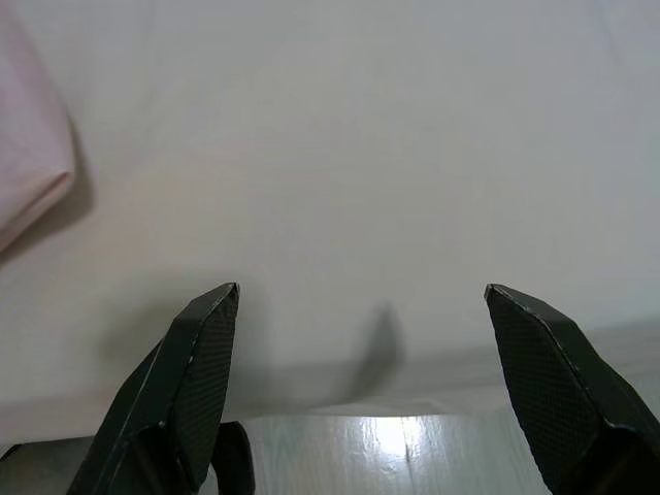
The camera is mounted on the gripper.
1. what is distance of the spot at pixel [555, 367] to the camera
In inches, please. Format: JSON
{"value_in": 3.0}
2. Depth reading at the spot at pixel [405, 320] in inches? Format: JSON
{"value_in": 6.4}
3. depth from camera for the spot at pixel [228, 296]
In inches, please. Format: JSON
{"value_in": 3.9}
